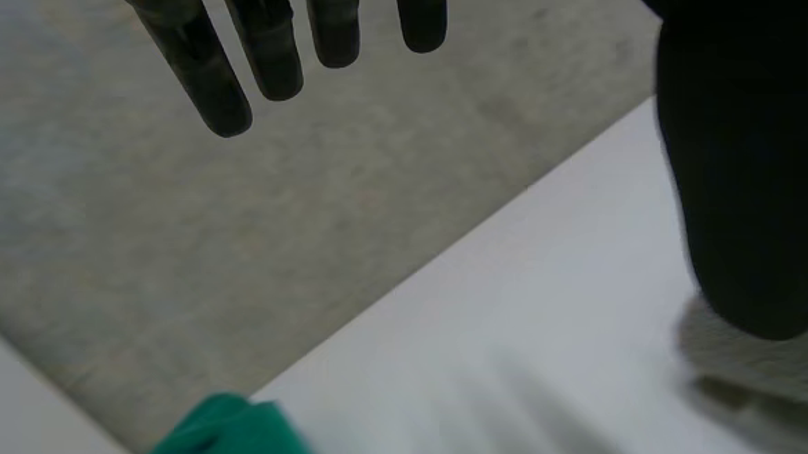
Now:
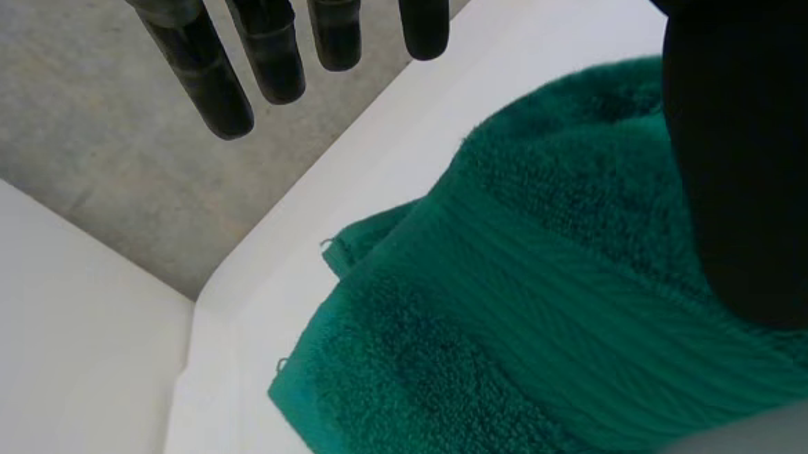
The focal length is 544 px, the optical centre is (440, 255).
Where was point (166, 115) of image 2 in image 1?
[167, 321]
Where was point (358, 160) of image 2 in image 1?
[307, 393]
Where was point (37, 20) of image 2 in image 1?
[86, 246]
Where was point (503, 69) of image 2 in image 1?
[414, 363]
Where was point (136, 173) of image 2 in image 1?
[132, 363]
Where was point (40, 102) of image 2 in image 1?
[71, 304]
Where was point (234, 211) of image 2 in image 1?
hidden
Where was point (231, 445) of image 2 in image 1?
out of view
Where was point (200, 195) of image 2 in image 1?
[182, 386]
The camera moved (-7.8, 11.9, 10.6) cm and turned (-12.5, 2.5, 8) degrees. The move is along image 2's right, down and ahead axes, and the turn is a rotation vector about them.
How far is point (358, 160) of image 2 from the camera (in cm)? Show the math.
Same point in image 1: (307, 393)
Lens distortion: small
Without the rotation = (307, 393) rotated by (12.5, -2.5, -8) degrees = (299, 291)
Parallax in y = 291 - 160 = 131 px
Pixels from centre = 291 - 255 = 36 px
Depth = (focal length * move down - pixels from centre * move ahead) / parallax = (544 * 11.9 - 36 * 10.6) / 131 = (6473.6 - 381.6) / 131 = 6092 / 131 = 46.5 cm
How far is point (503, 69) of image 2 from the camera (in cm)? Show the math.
Same point in image 1: (414, 363)
Lens distortion: small
Without the rotation = (414, 363) rotated by (12.5, -2.5, -8) degrees = (398, 248)
Parallax in y = 248 - 69 = 179 px
Pixels from centre = 248 - 255 = -7 px
Depth = (focal length * move down - pixels from centre * move ahead) / parallax = (544 * 11.9 - (-7) * 10.6) / 179 = (6473.6 - (-74.2)) / 179 = 6547.8 / 179 = 36.6 cm
